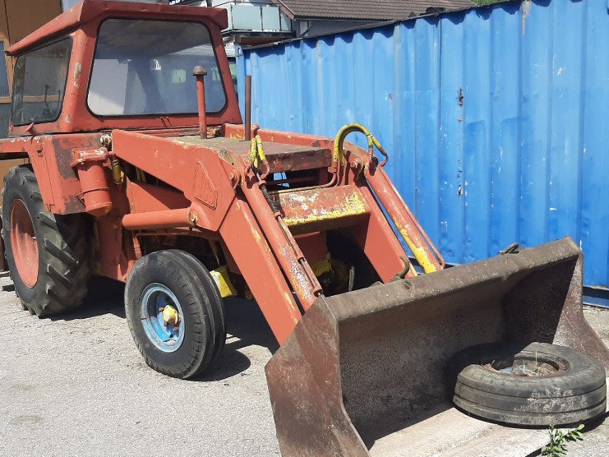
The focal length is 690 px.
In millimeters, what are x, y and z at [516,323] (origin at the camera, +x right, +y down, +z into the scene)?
(1246, 560, 4085)

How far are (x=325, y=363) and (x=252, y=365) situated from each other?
1655 millimetres

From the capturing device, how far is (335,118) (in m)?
7.35

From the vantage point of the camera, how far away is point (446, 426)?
3343 millimetres

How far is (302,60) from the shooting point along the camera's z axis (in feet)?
24.9

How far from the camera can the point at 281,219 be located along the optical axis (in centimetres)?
368

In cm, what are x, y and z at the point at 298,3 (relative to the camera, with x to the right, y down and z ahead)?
(-19, -693, 2147)

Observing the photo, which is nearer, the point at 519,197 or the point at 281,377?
the point at 281,377

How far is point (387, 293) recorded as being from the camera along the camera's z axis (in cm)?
304

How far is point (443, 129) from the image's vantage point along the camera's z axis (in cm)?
637

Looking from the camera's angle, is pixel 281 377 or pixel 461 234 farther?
pixel 461 234

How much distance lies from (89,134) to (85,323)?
162 centimetres

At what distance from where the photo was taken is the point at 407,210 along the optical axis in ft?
13.9

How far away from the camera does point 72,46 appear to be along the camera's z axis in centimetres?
483

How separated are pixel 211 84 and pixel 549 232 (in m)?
2.98

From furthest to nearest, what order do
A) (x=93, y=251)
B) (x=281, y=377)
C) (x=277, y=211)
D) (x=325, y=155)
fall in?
(x=93, y=251) → (x=325, y=155) → (x=277, y=211) → (x=281, y=377)

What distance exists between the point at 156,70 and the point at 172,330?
2.06 meters

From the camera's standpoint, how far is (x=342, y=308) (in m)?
2.86

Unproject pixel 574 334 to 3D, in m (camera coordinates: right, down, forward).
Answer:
(1.51, 0.59, 3.89)

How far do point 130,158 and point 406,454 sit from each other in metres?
2.60

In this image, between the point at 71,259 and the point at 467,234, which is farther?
the point at 467,234

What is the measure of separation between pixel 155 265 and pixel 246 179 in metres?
0.93

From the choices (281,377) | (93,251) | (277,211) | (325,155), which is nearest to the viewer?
(281,377)
